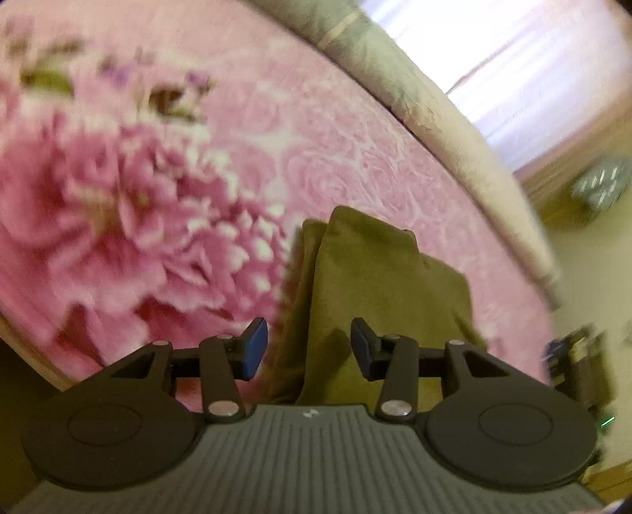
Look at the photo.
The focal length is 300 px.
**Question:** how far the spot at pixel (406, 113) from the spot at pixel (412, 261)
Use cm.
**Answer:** It comes to 55.2 centimetres.

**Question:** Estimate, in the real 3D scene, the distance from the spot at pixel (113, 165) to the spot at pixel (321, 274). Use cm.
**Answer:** Straight line: 16.4 centimetres.

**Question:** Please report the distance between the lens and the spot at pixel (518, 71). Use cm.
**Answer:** The depth is 115.4 centimetres.

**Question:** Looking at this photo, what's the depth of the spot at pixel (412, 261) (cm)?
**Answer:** 24.0 centimetres from the camera.

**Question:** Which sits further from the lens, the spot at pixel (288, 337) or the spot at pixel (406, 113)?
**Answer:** The farther one is the spot at pixel (406, 113).

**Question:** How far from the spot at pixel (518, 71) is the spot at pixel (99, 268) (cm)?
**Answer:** About 198.6 centimetres, straight-line.

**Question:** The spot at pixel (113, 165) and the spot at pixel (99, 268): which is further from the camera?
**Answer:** That would be the spot at pixel (113, 165).

